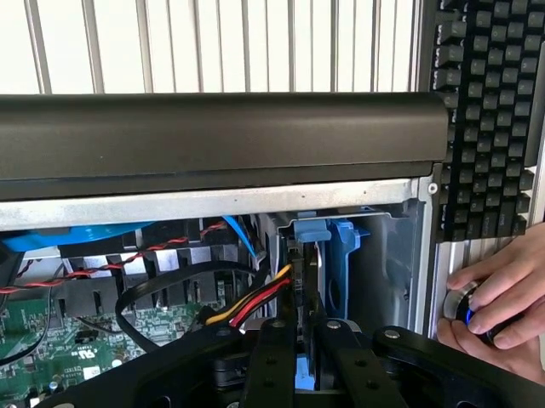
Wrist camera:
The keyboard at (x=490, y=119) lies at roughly 30 cm from the camera.
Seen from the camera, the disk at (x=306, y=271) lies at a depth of 17 cm.
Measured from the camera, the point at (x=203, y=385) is 10 cm away.
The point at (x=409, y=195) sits 15 cm from the camera.
